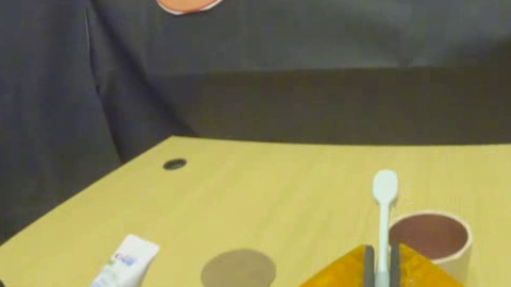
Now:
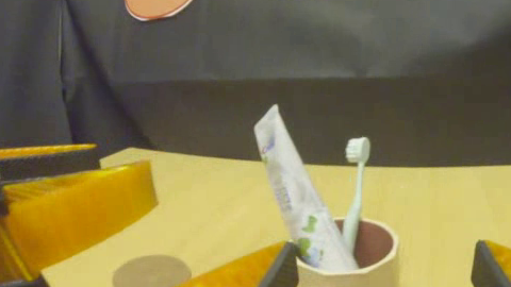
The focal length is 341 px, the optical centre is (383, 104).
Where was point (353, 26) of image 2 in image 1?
[395, 18]
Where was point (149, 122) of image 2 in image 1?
[190, 111]
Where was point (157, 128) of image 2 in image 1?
[198, 116]
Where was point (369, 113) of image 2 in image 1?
[412, 98]
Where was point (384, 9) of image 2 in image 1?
[424, 2]
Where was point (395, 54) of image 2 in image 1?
[436, 45]
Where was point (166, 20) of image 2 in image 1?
[202, 13]
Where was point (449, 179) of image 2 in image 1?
[487, 158]
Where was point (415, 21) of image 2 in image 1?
[454, 14]
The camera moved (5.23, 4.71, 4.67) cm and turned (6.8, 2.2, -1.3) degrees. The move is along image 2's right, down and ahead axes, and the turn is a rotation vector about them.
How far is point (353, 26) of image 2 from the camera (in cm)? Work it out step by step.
Match in image 1: (395, 18)
Lens distortion: too large to triangulate
Estimated depth ≈ 56.0 cm
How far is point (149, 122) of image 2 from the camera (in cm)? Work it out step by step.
Match in image 1: (190, 111)
Lens distortion: too large to triangulate
Estimated depth ≈ 64.2 cm
